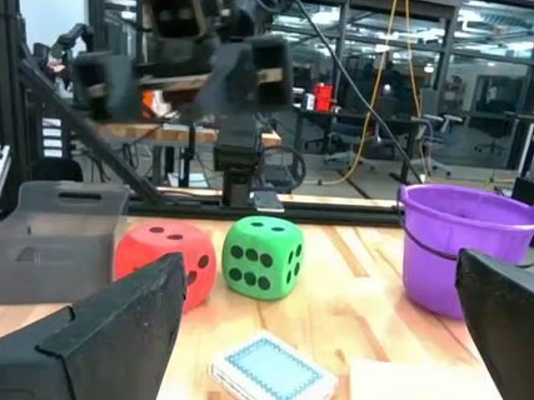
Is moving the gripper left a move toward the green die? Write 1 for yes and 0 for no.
1
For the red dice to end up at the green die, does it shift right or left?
right
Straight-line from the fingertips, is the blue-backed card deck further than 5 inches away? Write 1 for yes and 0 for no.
1
